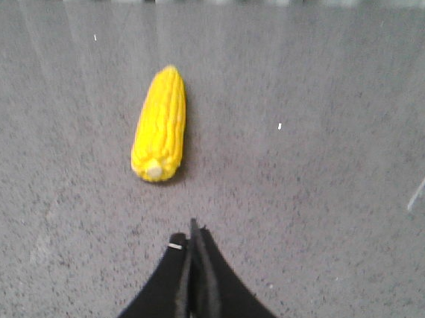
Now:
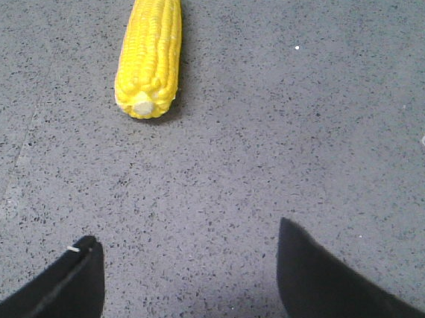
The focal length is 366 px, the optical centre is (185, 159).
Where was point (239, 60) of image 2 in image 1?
[232, 136]
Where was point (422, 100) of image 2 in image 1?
[384, 168]
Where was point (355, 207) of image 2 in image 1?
[331, 254]
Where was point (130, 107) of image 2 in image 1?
[143, 171]
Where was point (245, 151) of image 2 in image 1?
[238, 208]
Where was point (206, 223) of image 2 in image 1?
hidden
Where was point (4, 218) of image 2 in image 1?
[34, 262]
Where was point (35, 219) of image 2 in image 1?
[61, 263]
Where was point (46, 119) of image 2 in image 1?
[72, 181]
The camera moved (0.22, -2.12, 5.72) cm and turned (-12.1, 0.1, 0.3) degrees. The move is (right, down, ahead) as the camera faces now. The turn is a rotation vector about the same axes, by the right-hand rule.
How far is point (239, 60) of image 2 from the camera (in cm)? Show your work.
Same point in image 1: (232, 136)
Lens distortion: small
Without the rotation = (232, 136) rotated by (12.1, -0.1, -0.3) degrees = (233, 56)
Disparity in x = 233 - 239 = -6 px, too small to triangulate
Estimated depth ~ 34.0 cm
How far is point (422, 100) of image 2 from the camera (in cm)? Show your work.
Same point in image 1: (384, 168)
Lens distortion: small
Without the rotation = (384, 168) rotated by (12.1, -0.1, -0.3) degrees = (387, 89)
Disparity in x = 387 - 422 = -35 px
Pixels from centre = 387 - 185 = 202 px
Depth = (focal length * move right - pixels from centre * move ahead) / disparity = (366 * 0.22 - 202 * 5.72) / (-35) = (80.52 - 1155.44) / (-35) = -1074.92 / (-35) = 30.7 cm
